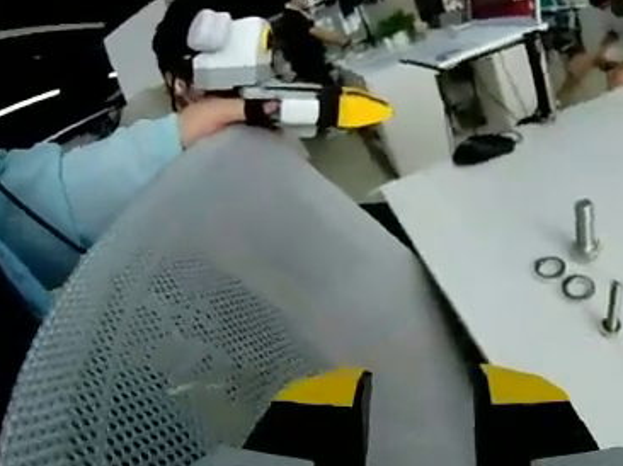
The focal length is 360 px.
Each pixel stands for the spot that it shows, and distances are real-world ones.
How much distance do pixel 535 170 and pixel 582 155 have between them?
0.288 ft

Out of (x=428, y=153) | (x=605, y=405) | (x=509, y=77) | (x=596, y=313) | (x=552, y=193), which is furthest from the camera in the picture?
(x=428, y=153)

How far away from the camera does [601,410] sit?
175mm

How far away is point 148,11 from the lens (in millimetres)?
3928

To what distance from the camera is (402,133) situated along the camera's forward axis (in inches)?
85.04

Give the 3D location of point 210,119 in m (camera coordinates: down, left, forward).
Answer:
(-0.101, 0.098, 0.315)

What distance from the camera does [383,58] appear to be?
7.959 ft

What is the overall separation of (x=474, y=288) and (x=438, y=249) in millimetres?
90

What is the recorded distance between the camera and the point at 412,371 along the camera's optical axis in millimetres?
261

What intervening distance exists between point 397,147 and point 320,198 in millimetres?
1999

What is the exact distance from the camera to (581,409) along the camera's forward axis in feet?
0.614

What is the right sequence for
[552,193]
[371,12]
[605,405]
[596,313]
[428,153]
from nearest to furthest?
[605,405], [596,313], [552,193], [428,153], [371,12]

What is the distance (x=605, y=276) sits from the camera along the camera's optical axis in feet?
0.855

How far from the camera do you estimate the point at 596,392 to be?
0.618 ft

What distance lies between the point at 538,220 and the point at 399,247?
0.584 ft

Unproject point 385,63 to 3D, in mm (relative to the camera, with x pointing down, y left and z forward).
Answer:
(-1117, -446, 2152)

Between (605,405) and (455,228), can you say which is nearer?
(605,405)

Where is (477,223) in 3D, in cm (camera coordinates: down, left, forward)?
(-1.1, -21.2, 42.7)

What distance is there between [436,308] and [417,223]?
0.153 metres

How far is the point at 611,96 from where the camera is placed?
0.538 metres

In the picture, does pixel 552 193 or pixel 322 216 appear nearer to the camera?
pixel 322 216

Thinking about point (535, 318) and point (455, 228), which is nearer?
point (535, 318)

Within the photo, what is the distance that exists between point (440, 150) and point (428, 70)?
54.5 cm
